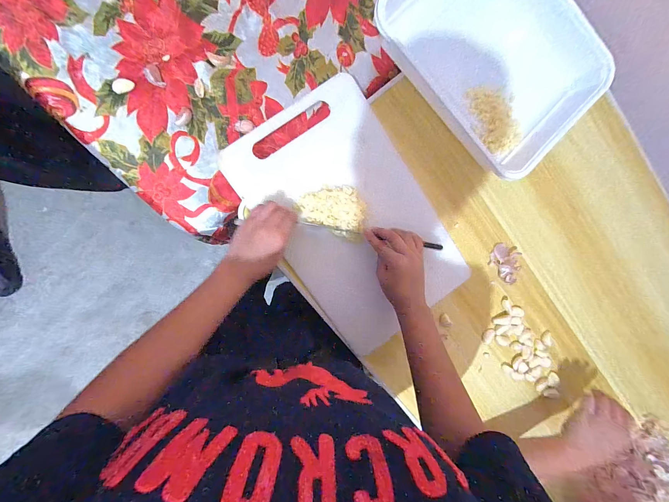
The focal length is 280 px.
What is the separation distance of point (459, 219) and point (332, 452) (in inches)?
15.49

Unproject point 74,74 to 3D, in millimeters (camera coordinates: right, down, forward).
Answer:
(-348, -235, 377)

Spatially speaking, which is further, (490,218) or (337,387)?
(490,218)

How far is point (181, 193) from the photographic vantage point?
0.41 metres

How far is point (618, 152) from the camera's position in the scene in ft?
1.57

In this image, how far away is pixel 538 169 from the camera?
452 millimetres

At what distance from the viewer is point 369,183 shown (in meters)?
0.43

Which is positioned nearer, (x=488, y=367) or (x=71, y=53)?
(x=71, y=53)

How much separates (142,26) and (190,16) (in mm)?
66

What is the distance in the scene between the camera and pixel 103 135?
389 millimetres

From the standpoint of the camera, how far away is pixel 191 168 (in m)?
0.41

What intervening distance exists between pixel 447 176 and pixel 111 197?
0.51 m

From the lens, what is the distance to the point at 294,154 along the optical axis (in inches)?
15.94

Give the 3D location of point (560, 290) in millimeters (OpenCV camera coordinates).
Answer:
(393, 69, 490)

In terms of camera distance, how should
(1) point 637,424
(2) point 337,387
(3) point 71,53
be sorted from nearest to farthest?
(2) point 337,387 → (3) point 71,53 → (1) point 637,424

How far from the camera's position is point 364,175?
428mm

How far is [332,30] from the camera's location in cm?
44.1

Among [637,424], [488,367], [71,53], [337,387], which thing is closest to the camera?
[337,387]

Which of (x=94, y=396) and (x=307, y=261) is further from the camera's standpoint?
(x=307, y=261)

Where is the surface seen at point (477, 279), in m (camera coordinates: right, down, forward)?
(0.233, 0.046, 0.460)

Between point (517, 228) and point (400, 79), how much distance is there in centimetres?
30.5

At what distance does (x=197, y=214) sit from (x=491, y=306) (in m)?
0.49

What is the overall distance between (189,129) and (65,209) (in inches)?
7.24
